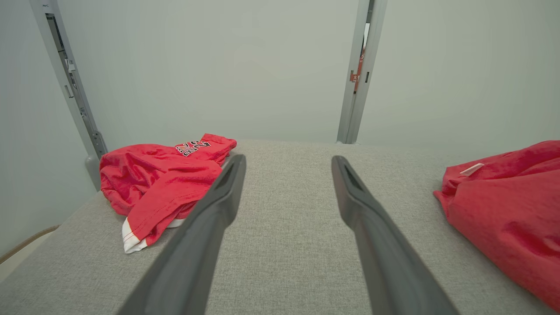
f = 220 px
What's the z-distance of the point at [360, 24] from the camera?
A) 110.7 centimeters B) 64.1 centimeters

B

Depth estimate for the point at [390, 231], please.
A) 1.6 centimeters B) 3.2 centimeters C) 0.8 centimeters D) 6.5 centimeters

D

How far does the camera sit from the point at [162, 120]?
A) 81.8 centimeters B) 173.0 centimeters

A

